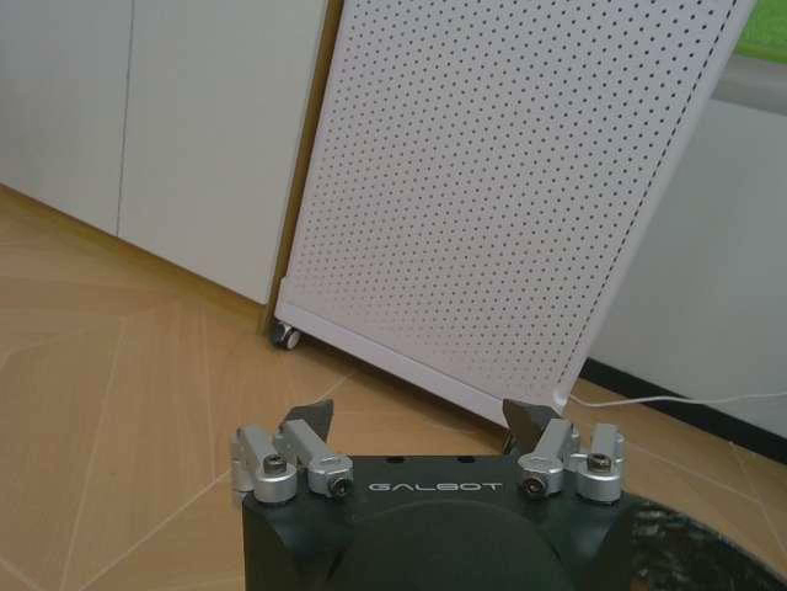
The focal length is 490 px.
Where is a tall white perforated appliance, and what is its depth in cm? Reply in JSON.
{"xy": [501, 142], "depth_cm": 70.5}
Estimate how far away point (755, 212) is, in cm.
100.8
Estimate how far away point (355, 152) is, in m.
0.795
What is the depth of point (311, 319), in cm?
90.9
